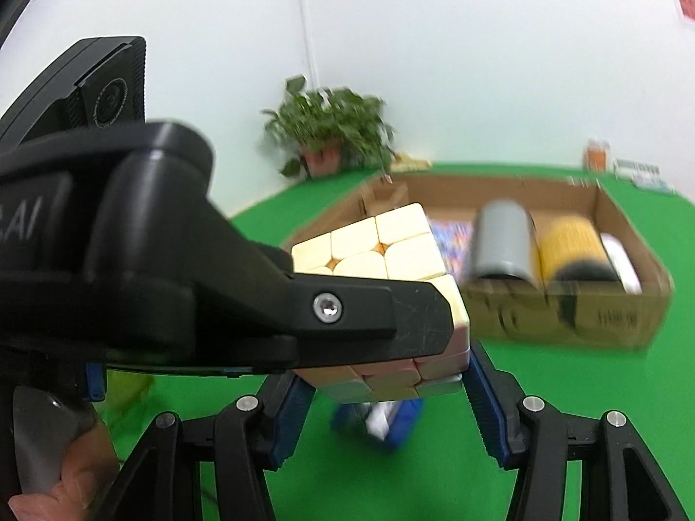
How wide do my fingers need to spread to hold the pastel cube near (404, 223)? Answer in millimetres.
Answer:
16 mm
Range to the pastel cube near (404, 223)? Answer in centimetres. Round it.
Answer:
10 cm
